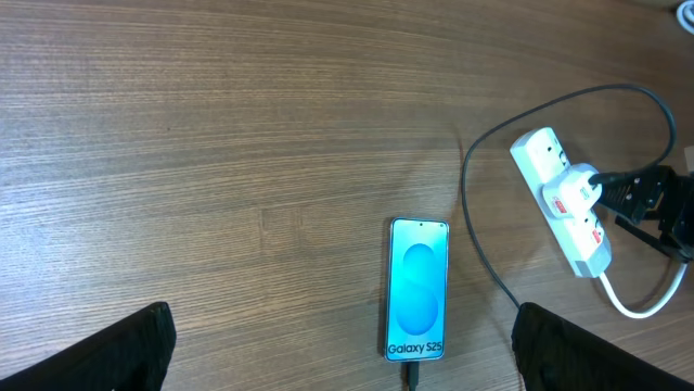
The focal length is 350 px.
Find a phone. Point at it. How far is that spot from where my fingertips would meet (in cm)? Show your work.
Where the fingertips would meet: pixel (344, 321), depth ≈ 9.5 cm
Phone: pixel (418, 276), depth ≈ 36.8 cm
Forward = object depth - fingertip depth = 36.8 - 9.5 = 27.3 cm
Right of the fingertips ≈ 7.4 cm
Down from the fingertips ≈ 5.0 cm
Straight-line distance = √(forward² + right² + down²) = √(27.3² + 7.4² + 5.0²) = 28.7 cm
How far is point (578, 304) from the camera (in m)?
0.464
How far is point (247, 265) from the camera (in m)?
0.317
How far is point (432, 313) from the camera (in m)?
0.370
